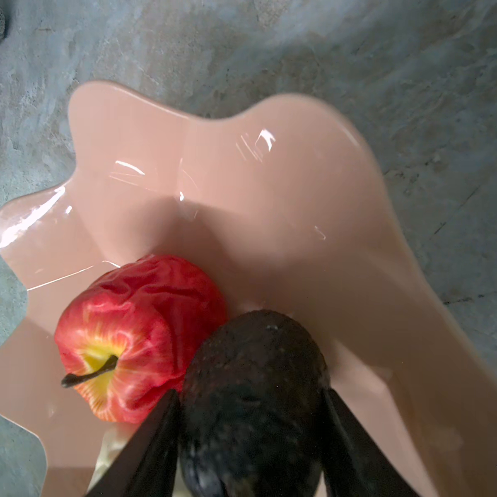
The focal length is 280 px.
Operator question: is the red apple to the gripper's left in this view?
Yes
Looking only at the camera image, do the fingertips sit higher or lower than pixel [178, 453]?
Higher
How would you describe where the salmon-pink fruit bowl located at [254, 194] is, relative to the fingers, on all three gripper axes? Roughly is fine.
Right by 0cm, up by 5cm, forward by 5cm
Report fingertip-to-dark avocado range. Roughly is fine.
2cm
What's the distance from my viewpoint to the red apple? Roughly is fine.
11cm
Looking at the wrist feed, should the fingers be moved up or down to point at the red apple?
Up
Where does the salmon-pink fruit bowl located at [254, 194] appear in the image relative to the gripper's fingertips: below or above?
Above
